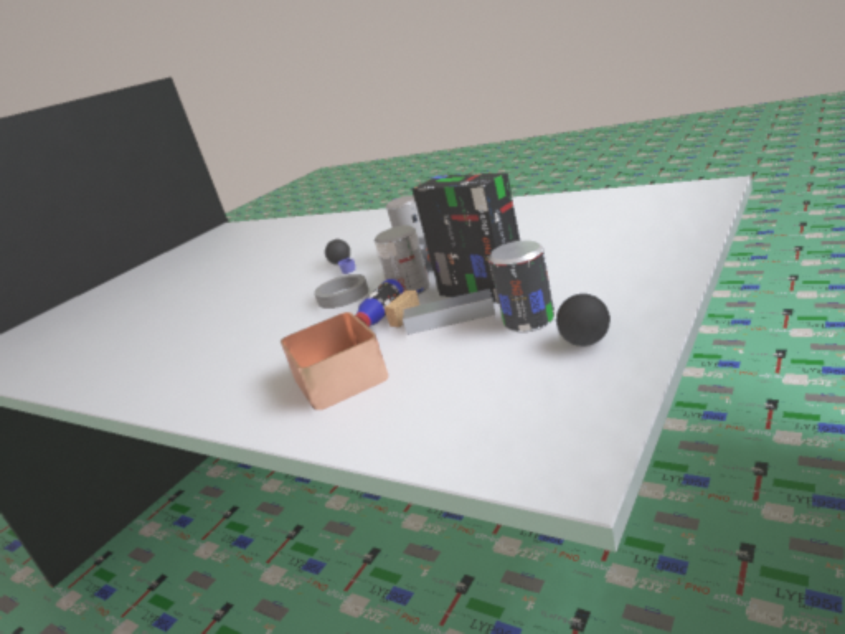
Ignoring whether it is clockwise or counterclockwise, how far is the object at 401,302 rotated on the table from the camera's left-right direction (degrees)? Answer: 55 degrees.
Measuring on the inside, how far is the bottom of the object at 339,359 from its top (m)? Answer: 0.061 m.
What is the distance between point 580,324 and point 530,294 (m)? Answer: 0.101 m.
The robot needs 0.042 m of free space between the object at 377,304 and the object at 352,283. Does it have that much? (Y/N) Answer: Y.
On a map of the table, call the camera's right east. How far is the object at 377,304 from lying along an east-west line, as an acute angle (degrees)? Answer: 66 degrees.
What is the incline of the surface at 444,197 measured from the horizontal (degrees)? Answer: 89 degrees.
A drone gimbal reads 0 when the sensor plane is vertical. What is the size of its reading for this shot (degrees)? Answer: 24 degrees.
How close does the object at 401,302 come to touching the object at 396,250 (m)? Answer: 0.049 m.
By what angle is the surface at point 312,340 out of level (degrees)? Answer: 90 degrees.
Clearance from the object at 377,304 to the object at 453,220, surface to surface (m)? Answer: 0.060 m.
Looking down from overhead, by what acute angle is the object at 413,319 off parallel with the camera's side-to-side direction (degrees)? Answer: 0 degrees.
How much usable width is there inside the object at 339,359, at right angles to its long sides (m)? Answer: 0.103 m.
